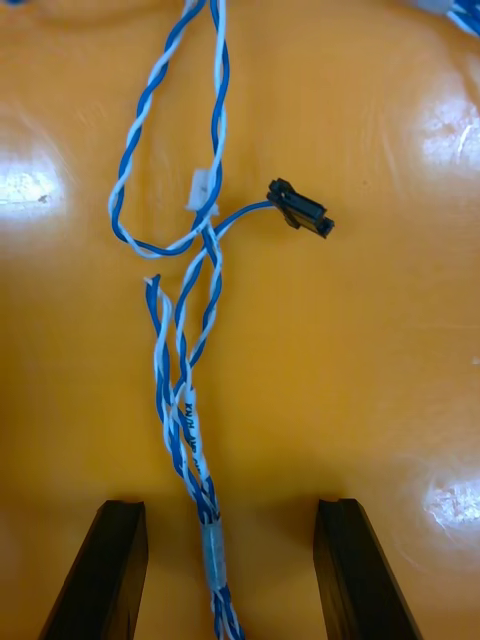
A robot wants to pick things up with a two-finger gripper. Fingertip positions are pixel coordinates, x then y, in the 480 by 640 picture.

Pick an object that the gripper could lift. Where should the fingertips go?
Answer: [[258, 266], [335, 148]]

